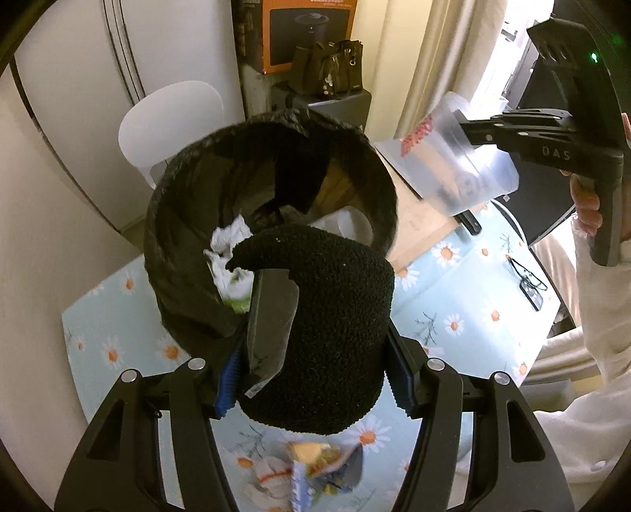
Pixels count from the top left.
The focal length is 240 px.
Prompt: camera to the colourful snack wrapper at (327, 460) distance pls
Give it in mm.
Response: 220

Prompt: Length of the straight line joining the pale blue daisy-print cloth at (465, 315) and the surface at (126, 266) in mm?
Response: 610

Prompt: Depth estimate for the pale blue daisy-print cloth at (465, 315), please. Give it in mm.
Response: 347

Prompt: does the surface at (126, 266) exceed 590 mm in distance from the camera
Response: no

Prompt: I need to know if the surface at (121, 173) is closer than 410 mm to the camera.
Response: no

